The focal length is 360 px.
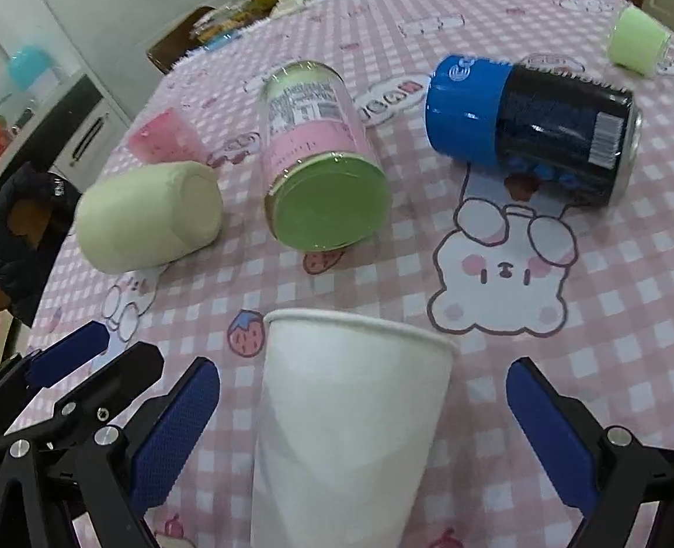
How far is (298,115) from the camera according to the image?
180mm

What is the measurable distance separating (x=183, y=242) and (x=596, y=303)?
24.2 cm

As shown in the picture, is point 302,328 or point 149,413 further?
point 302,328

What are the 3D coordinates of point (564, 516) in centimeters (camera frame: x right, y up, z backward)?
(8.8, -9.9, -9.8)

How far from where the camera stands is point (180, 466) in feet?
0.274

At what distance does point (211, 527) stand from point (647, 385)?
0.222 meters

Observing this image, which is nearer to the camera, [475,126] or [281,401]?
[281,401]

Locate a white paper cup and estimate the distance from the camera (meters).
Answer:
(346,452), 0.097 meters

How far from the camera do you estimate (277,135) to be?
0.180m

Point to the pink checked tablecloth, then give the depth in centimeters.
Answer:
[655, 325], 11.8 centimeters

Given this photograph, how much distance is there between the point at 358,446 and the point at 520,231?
0.139m

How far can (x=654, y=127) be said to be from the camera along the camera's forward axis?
0.166m

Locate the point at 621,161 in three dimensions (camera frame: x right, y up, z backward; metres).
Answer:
(0.125, 0.049, -0.116)

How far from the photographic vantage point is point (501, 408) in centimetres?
13.4

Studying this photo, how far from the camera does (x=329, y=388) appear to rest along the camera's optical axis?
3.97 inches

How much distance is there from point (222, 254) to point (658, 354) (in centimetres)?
26.9

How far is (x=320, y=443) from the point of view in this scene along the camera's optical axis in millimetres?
99

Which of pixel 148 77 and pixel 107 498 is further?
pixel 148 77

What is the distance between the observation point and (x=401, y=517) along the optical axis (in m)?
0.102
